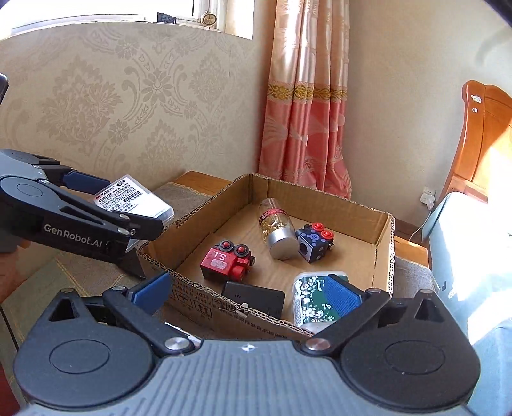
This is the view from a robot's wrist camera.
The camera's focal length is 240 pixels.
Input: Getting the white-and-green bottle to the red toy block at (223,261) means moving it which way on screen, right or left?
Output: Left
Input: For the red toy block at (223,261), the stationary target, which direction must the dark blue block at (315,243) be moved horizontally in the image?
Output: Left
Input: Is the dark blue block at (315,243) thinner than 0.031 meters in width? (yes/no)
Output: No
